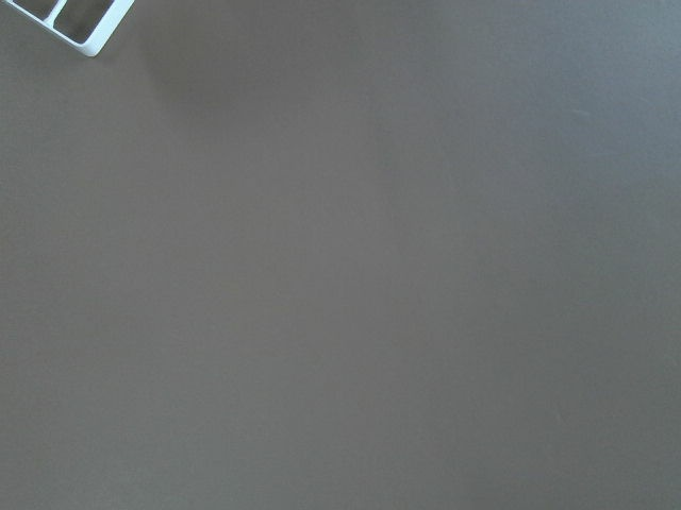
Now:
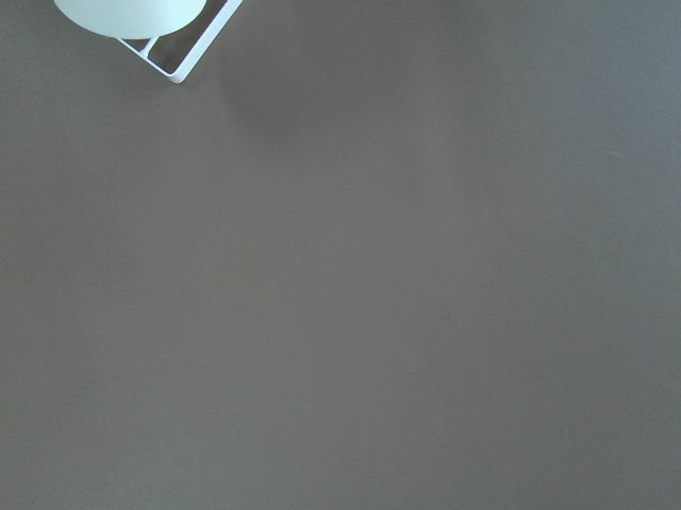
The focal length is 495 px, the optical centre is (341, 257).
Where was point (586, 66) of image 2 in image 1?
[541, 24]
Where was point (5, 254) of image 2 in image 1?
out of view
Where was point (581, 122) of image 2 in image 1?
[541, 83]
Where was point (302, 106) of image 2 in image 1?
[238, 77]
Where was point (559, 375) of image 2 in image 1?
[540, 357]
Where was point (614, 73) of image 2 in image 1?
[570, 31]
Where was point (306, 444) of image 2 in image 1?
[269, 461]
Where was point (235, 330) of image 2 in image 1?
[177, 337]
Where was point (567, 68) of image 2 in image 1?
[522, 26]
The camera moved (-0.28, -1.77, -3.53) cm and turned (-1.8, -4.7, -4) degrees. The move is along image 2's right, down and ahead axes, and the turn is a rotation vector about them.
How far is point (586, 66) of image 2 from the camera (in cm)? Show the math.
In image 1: (541, 24)
Lens distortion: small
Corrected for the turn = (541, 24) rotated by (1.8, 4.7, 4) degrees = (611, 12)
Shift in y = 12 - 66 = -54 px
Pixels from centre = 12 - 257 = -245 px
Depth = (focal length × move down - pixels from centre × move ahead) / shift = (495 × (-1.77) - (-245) × (-3.53)) / (-54) = (-876.15 - 864.85) / (-54) = -1741 / (-54) = 32.2 cm
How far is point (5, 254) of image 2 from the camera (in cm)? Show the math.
In image 1: out of view, so can't triangulate
Depth ≈ 31.5 cm
